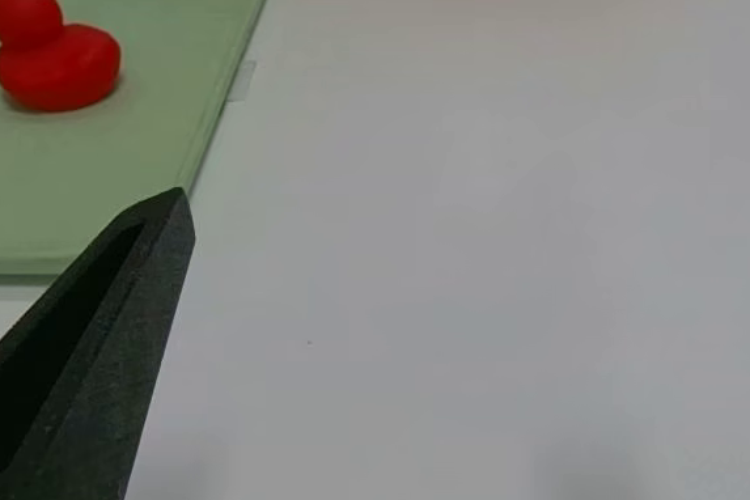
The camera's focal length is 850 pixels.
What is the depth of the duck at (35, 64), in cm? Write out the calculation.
Real span: about 3.6 cm
Endpoints: (10, 101), (65, 22)
Span in the image = sqrt((65 - 10)^2 + (101 - 22)^2) = 96 px
Distance = focal length * real span / span in the image = 850 * 3.6 / 96 = 31.9 cm
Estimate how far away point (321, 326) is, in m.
0.248
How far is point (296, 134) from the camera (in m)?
0.320
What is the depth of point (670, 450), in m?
0.216
